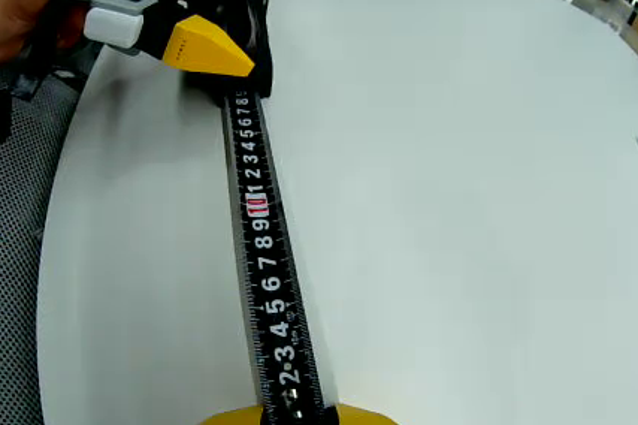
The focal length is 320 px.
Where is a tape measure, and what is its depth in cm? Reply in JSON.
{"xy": [281, 343], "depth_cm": 11.6}
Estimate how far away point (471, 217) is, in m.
0.156
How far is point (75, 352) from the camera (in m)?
0.136
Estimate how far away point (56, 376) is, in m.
0.131
